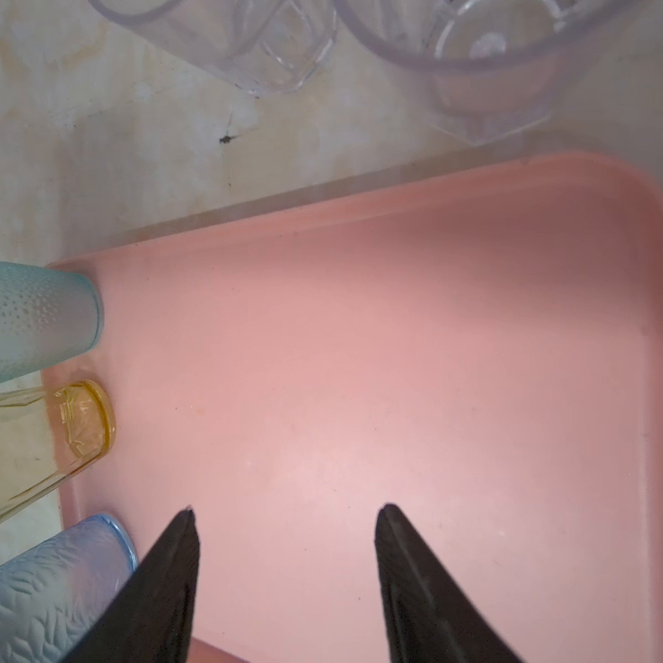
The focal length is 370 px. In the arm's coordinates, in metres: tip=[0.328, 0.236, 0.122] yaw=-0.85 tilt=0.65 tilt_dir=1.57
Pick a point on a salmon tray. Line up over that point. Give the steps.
Salmon tray: pixel (430, 345)
Going straight down, the gripper lands at: (386, 412)
Offset right in the picture ~ 0.020 m
Offset up in the picture ~ 0.033 m
Picture right, in the arm's axes = (cos(yaw), sin(yaw)) = (cos(-0.85), sin(-0.85)) = (0.660, -0.751)
Picture up, in the arm's axes = (-sin(yaw), cos(yaw)) = (0.751, 0.660)
Move = offset right * picture right + offset up * picture up = 0.020 * (0.660, -0.751) + 0.033 * (0.751, 0.660) = (0.038, 0.007) m
Target = tip + move = (0.328, 0.236) + (0.038, 0.007) = (0.366, 0.243) m
Distance to move = sqrt(0.038**2 + 0.007**2) = 0.039 m
Already lined up (within 0.02 m)? 0.039 >= 0.02, so no
